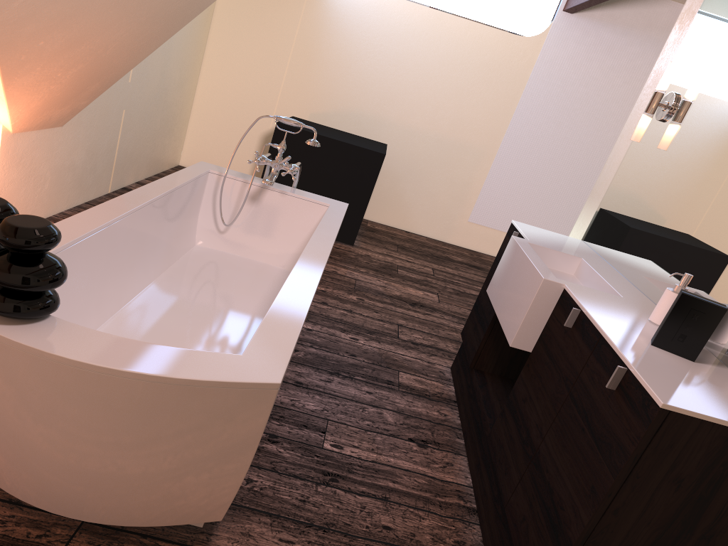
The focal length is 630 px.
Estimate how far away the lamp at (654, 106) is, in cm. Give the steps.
Endpoints: (672, 62), (631, 140)
Real span ~ 37.0 cm
Apparent span = sqrt((672 - 631)**2 + (140 - 62)**2) = 88 px
Depth = focal length * real span / apparent span = 630 * 37.0 / 88 = 264.9 cm
